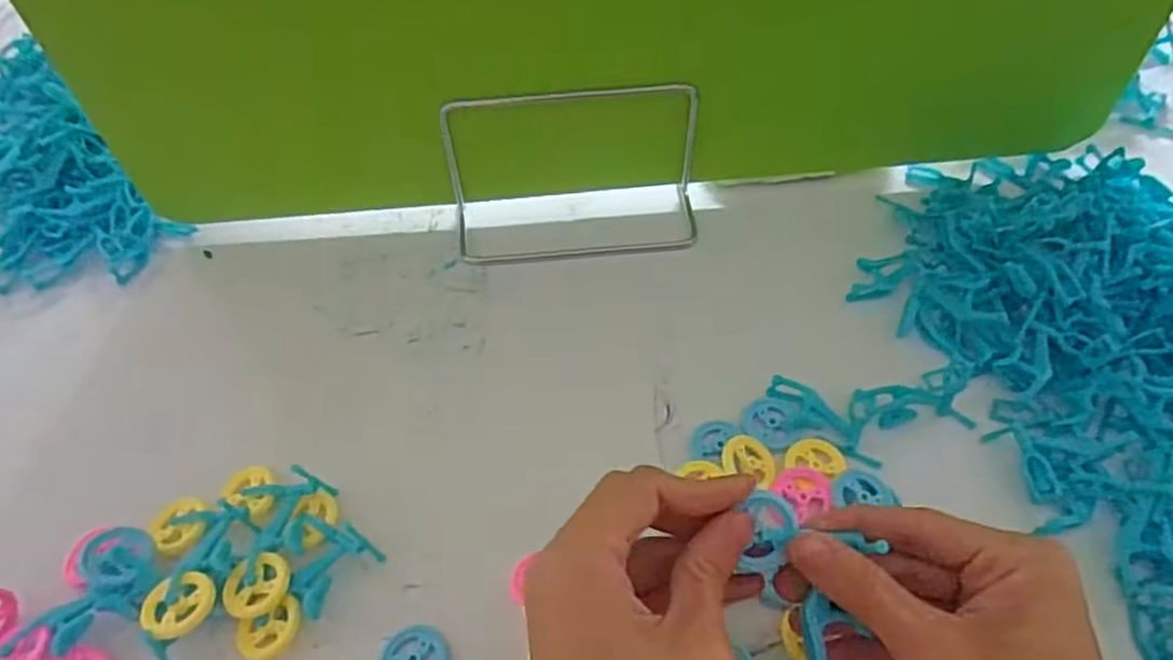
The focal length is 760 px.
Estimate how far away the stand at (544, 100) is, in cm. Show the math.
Edges: (449, 178), (694, 157)
True size ≈ 14.6 cm
Apparent size = √((694 − 449)² + (178 − 157)²) = 246 px
Depth = focal length × true size ÷ apparent size = 760 × 14.6 ÷ 246 = 45.1 cm
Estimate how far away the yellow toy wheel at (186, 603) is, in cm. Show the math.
Edges: (142, 604), (215, 604)
True size ≈ 3.1 cm
Apparent size = 215 − 142 = 73 px
Depth = focal length × true size ÷ apparent size = 760 × 3.1 ÷ 73 = 32.3 cm
